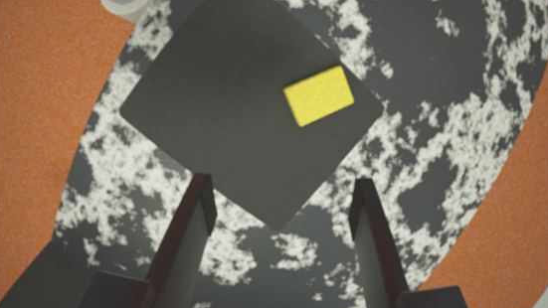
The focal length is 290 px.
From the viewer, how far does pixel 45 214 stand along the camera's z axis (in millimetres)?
1175

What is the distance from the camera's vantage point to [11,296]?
0.289 metres

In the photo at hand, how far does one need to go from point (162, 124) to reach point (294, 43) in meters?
0.230

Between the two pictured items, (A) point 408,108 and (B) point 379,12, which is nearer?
(B) point 379,12

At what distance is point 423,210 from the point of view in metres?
0.524

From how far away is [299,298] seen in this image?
537 mm

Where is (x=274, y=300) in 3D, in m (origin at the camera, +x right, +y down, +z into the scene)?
(-0.003, 0.294, 0.529)

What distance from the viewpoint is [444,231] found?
1.814ft

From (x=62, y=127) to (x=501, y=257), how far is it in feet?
10.407

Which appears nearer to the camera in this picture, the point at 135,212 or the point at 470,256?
the point at 135,212

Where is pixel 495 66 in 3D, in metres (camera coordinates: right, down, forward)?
(0.468, -0.185, 0.463)

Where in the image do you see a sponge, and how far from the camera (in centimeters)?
[318,95], 40.2 centimeters

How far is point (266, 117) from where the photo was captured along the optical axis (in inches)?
16.80

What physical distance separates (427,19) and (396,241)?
43.5 cm

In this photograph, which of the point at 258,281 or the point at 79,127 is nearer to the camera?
the point at 258,281

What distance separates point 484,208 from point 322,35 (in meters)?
1.896

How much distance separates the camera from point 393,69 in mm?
435

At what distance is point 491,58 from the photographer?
45.7cm
